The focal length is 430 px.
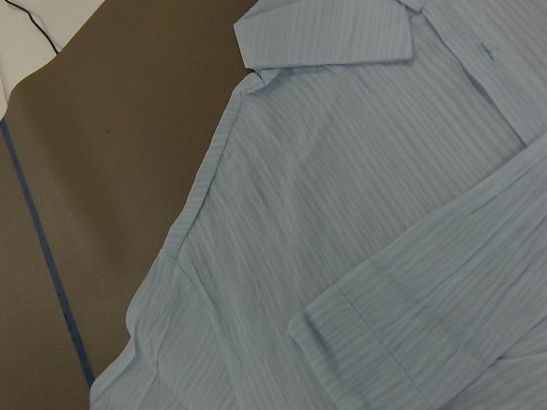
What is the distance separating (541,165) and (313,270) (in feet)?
0.473

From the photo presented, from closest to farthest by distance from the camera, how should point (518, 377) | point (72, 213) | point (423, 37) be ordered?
point (518, 377), point (423, 37), point (72, 213)

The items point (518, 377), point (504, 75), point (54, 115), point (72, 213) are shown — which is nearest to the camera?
point (518, 377)

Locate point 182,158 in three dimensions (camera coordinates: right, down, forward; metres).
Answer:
(-0.073, -0.038, 0.350)

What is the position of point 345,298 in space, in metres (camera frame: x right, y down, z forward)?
(0.045, 0.059, 0.272)

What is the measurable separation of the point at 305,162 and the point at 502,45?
13.5cm

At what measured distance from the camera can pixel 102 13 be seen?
16.32 inches

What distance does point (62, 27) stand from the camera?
61.1 cm

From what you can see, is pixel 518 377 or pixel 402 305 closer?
pixel 518 377

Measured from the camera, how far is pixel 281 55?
12.36 inches

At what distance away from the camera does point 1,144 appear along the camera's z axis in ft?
1.535

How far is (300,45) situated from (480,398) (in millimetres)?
247

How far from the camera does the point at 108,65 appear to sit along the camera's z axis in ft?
1.321

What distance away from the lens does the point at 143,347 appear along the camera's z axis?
1.134ft

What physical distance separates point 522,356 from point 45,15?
0.709 meters

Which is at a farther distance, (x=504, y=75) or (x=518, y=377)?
(x=504, y=75)

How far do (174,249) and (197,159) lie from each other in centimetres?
7.3

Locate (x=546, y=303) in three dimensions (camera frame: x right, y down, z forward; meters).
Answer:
(0.141, 0.051, 0.222)

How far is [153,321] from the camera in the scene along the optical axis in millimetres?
344

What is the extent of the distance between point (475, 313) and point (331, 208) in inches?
4.10

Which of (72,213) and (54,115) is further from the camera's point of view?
(54,115)

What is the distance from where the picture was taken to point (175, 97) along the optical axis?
36.0 cm

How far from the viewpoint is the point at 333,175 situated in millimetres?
288
